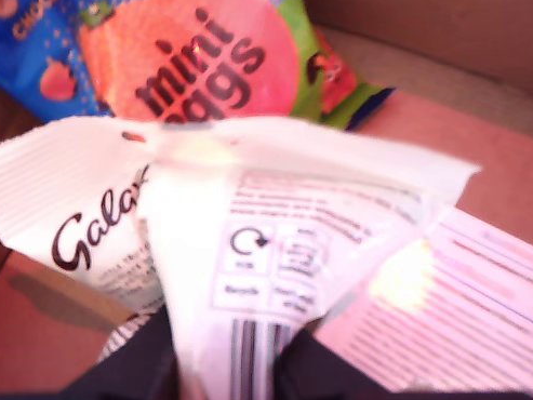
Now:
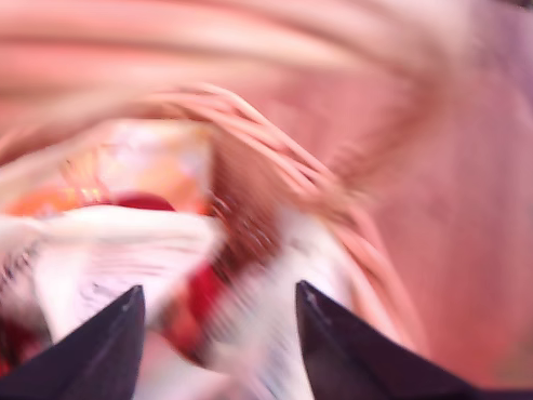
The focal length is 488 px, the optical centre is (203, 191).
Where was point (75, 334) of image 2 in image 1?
on the gripper
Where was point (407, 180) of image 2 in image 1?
out of view
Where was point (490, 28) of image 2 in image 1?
out of view
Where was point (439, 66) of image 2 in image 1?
out of view
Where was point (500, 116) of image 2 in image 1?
out of view
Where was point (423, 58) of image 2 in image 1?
out of view
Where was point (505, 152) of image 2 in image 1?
out of view
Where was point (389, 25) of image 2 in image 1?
out of view
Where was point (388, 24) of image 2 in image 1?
out of view
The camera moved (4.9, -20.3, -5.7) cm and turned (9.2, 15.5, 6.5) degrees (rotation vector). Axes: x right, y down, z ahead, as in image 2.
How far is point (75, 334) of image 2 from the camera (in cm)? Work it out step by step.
In image 1: it moves with the camera, so can't triangulate
Estimated depth ≈ 10.2 cm
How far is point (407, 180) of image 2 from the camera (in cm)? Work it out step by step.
In image 1: out of view, so can't triangulate
Estimated depth ≈ 38.1 cm
